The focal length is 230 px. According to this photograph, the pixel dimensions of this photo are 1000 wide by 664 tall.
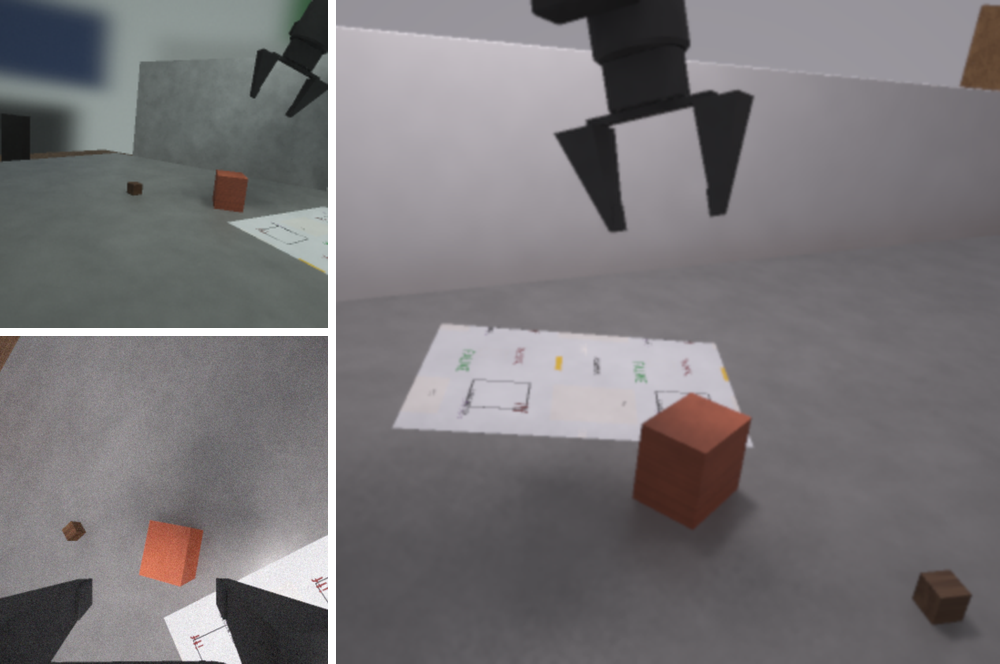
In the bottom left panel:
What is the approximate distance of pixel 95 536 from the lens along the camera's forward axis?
392mm

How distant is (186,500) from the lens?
1.117 feet

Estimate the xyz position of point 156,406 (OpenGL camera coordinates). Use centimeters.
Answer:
(-1.0, 15.6, -38.9)

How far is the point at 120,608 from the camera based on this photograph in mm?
352

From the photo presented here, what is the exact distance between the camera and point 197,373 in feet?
1.213

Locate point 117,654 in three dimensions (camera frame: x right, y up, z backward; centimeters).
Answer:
(-6.6, -22.5, -34.1)

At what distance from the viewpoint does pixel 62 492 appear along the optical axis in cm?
43.7

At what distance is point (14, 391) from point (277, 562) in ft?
2.084

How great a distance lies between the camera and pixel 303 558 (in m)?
0.269

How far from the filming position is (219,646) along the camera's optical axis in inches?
11.41

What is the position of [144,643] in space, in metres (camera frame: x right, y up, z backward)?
(-0.026, -0.203, -0.329)

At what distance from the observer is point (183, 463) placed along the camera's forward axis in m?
0.352

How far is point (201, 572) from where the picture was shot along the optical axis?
0.315m

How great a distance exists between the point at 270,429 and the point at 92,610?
378 millimetres
